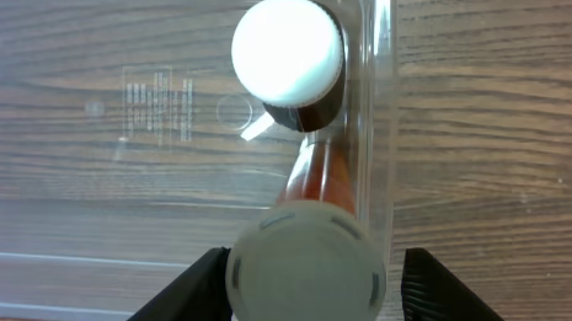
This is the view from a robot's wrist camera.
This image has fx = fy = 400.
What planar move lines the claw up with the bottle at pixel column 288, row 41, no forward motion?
Left by 0.2 in, up by 1.9 in
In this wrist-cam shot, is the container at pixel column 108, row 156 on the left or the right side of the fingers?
Left
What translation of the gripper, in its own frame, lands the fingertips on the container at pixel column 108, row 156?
Left by 4.7 in, down by 1.7 in, forward by 5.2 in
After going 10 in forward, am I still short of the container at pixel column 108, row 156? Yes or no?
No
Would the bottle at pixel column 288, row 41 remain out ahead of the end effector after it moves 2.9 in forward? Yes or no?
No
